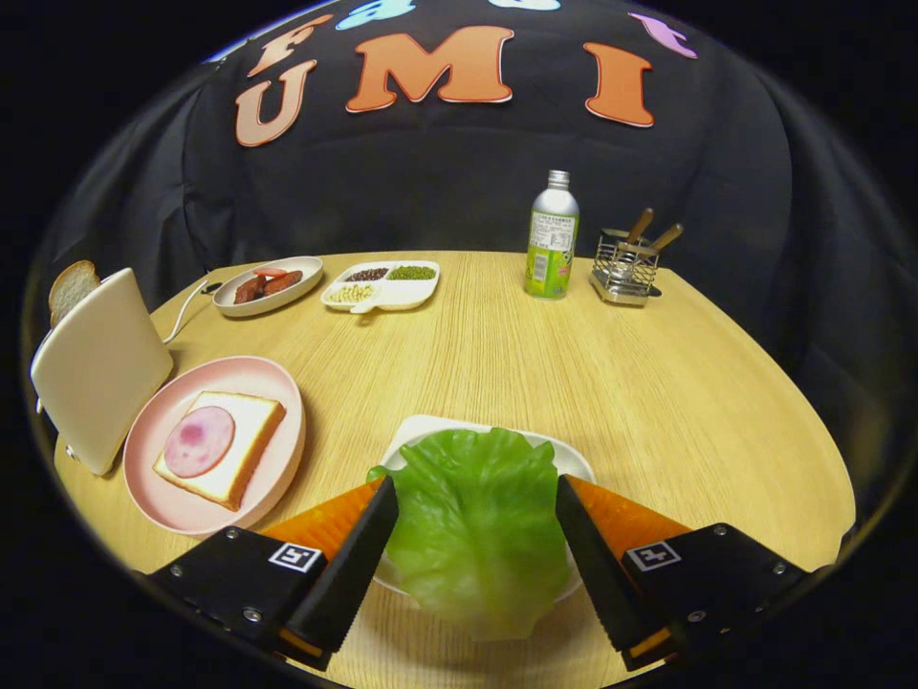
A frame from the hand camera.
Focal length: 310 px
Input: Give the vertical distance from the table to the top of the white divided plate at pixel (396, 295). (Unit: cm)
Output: 1.9
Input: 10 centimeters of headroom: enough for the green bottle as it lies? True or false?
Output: false
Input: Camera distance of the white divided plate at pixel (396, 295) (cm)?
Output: 41.3
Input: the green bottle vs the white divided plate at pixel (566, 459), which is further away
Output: green bottle
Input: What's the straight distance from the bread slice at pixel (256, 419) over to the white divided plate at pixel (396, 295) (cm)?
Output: 27.1
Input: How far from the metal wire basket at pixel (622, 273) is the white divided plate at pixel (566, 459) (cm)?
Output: 34.4
